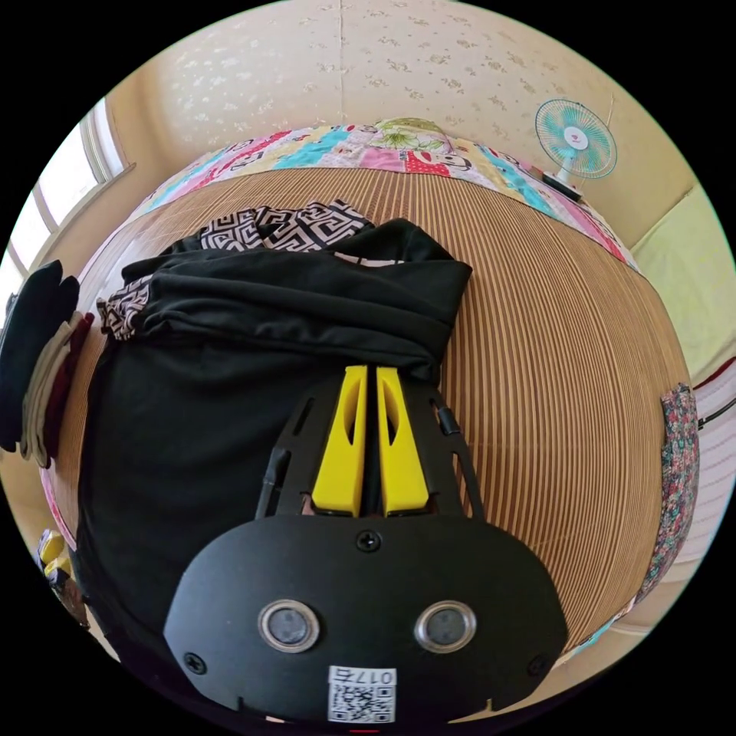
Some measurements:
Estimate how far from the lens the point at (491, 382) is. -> It's 6.8 inches away.
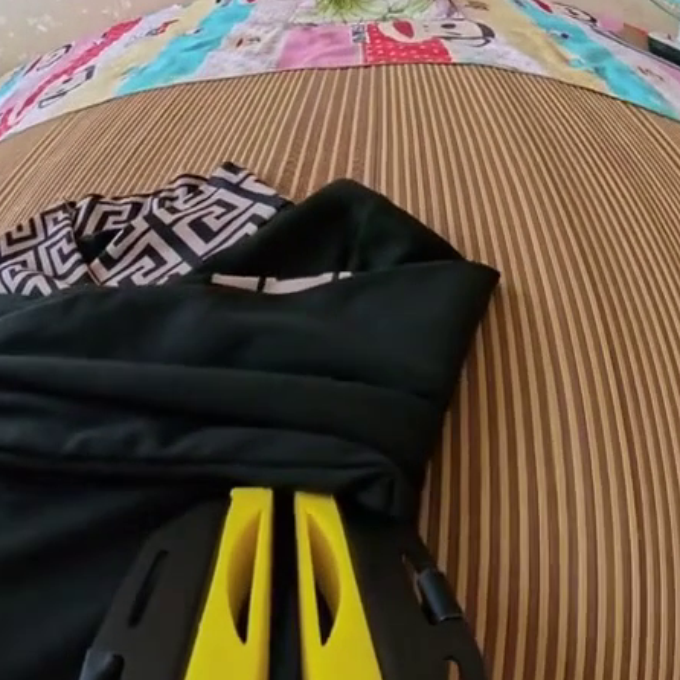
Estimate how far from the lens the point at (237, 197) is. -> It's 12.0 inches away.
